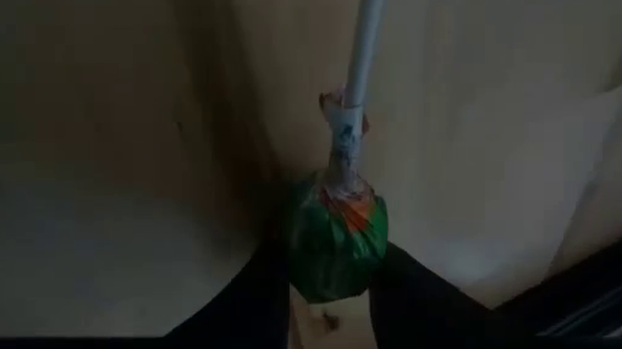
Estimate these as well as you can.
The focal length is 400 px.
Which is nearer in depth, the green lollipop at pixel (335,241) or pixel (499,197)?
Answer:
The green lollipop at pixel (335,241)
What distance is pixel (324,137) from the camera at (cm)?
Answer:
~10.2 centimetres
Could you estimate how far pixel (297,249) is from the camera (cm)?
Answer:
~9.4 centimetres
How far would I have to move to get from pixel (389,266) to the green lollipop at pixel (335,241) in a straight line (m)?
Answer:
~0.013 metres
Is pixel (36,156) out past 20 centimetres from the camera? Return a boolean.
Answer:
False
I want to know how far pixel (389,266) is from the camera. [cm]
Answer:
~8.7 centimetres
